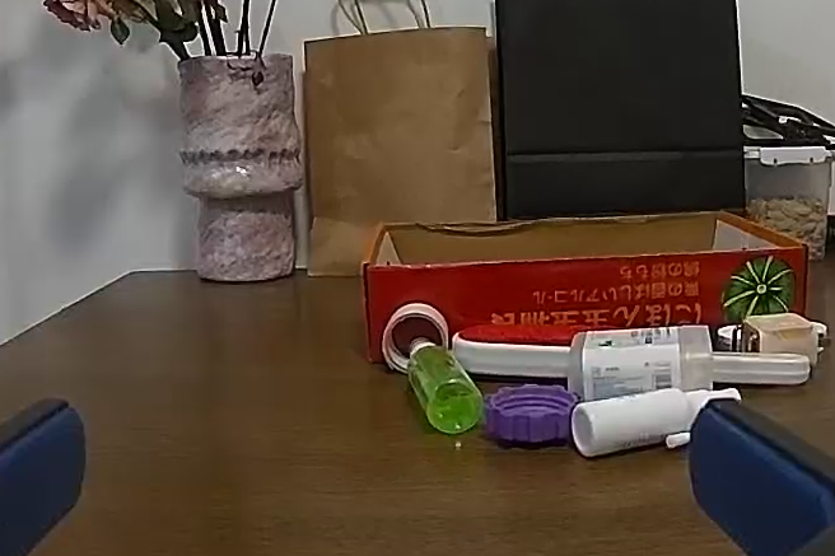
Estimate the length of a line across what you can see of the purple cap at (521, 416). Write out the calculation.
True size ≈ 4.6 cm
Endpoints: (485, 416), (572, 416)
Size in the image = 572 - 485 = 87 px
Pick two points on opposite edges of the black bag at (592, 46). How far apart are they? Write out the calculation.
True size ≈ 25.4 cm
Endpoints: (498, 50), (737, 41)
Size in the image = sqrt((737 - 498)^2 + (50 - 41)^2) = 239 px
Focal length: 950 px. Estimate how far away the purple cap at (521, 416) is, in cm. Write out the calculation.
Distance from the camera = focal length * true size / size in the image = 950 * 4.6 / 87 = 50.2 cm
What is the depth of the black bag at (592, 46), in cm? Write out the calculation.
Distance from the camera = focal length * true size / size in the image = 950 * 25.4 / 239 = 101.0 cm
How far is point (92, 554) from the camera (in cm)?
38.1
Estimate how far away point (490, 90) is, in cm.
101.6
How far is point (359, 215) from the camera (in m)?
1.036
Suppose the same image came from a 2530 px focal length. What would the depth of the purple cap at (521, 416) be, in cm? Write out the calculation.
Distance from the camera = focal length * true size / size in the image = 2530 * 4.6 / 87 = 133.8 cm
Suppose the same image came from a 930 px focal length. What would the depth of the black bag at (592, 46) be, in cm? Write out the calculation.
Distance from the camera = focal length * true size / size in the image = 930 * 25.4 / 239 = 98.8 cm
